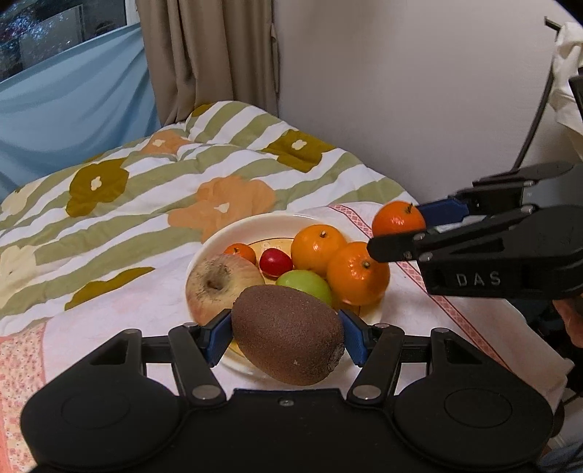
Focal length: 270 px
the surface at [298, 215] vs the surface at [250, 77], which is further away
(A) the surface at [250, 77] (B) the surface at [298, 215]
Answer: (A) the surface at [250, 77]
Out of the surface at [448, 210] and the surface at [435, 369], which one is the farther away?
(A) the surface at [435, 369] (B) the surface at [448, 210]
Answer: (B) the surface at [448, 210]
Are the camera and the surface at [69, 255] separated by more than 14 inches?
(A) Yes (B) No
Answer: (A) Yes
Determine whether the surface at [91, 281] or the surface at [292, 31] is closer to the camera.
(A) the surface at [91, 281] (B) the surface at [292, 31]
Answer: (A) the surface at [91, 281]
